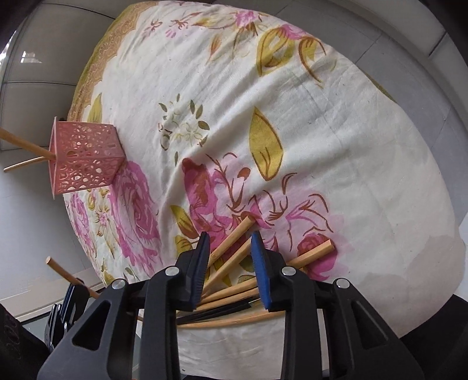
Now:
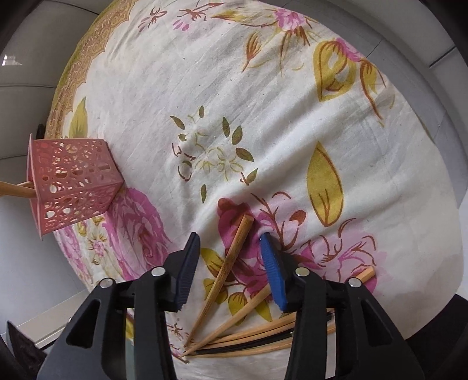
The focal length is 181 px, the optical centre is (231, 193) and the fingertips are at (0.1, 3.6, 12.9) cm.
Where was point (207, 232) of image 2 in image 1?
[176, 189]
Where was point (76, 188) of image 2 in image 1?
[86, 157]
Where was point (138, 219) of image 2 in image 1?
[133, 186]
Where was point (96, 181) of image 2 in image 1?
[103, 154]
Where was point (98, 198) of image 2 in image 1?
[103, 169]
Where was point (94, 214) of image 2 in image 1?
[100, 185]
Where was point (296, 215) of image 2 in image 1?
[242, 172]
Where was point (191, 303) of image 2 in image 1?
[166, 263]
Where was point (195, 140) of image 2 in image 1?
[172, 119]
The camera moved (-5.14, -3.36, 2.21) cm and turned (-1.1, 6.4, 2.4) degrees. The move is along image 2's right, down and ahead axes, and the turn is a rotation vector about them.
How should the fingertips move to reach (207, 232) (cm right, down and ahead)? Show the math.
Match in image 1: (176, 189)
Lens distortion: small
Without the rotation = (176, 189) rotated by (1.1, -6.4, -2.4) degrees = (153, 188)
Parallax in x = 153 - 207 = -54 px
Pixels from centre = 153 - 231 = -78 px
Depth = (focal length * move right - pixels from centre * move ahead) / parallax = (181 * (-5.14) - (-78) * 2.21) / (-54) = (-930.34 - (-172.38)) / (-54) = -757.96 / (-54) = 14.0 cm
Right of the camera = (x - centre x) * depth / focal length = (207 - 231) * 14.0 / 181 = -1.9 cm
Down from the camera = (y - centre y) * depth / focal length = (232 - 193) * 14.0 / 181 = 3.0 cm
Offset = (right, down, depth) - fingertips = (-1.9, 3.0, 14.0) - (0.1, 3.6, 12.9) = (-2.0, -0.6, 1.1) cm
Is that point where the fingertips would close? maybe
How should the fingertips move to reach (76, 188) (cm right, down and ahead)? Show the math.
Match in image 1: (86, 157)
Lens distortion: too large to triangulate
Depth ≈ 11.4 cm
Right of the camera ≈ -13.5 cm
Down from the camera ≈ -0.4 cm
Offset = (right, down, depth) - fingertips = (-13.5, -0.4, 11.4) - (0.1, 3.6, 12.9) = (-13.6, -4.0, -1.5) cm
Is that point where the fingertips would close? no
